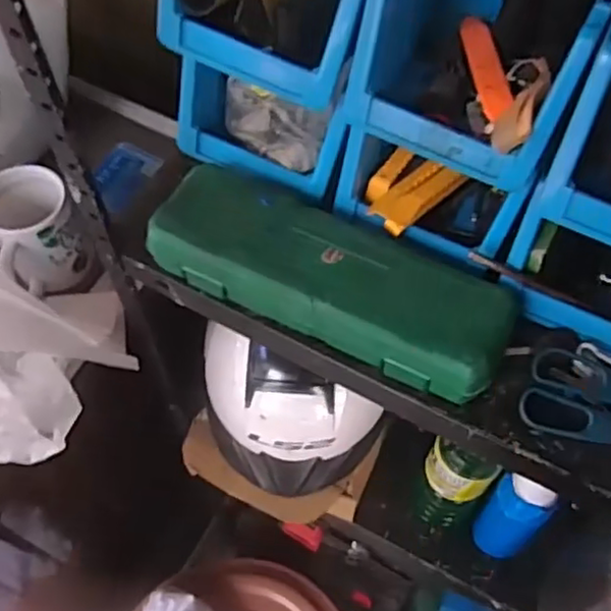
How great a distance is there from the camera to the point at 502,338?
0.49 meters

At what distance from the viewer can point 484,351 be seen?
47.5 centimetres

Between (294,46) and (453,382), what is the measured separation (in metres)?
0.26

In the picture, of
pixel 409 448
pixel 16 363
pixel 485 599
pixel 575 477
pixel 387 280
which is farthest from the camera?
pixel 409 448

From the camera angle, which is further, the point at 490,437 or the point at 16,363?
the point at 16,363

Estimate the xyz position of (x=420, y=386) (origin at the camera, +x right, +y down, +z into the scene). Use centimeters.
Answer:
(8.7, 6.2, 50.2)

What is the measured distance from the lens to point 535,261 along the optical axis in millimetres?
525

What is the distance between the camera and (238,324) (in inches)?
22.26

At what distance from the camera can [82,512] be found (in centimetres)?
128.4

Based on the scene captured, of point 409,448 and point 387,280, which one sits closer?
point 387,280

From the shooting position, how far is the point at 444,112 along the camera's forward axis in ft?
1.68

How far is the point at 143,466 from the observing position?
4.431ft

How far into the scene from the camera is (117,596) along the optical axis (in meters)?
1.32

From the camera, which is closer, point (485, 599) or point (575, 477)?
point (575, 477)

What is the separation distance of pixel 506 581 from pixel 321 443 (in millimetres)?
303

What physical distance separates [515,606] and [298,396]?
0.38m

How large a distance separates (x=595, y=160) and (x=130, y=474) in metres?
1.11

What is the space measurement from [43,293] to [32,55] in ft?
1.12

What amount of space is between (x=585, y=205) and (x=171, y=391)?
41.13 inches

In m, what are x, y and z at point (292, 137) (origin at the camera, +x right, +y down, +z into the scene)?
(-0.009, -0.135, 0.587)

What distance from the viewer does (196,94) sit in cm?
59.5

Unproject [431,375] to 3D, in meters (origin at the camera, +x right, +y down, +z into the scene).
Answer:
(0.092, 0.052, 0.487)

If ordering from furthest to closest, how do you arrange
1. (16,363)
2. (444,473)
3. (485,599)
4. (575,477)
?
(485,599)
(444,473)
(16,363)
(575,477)
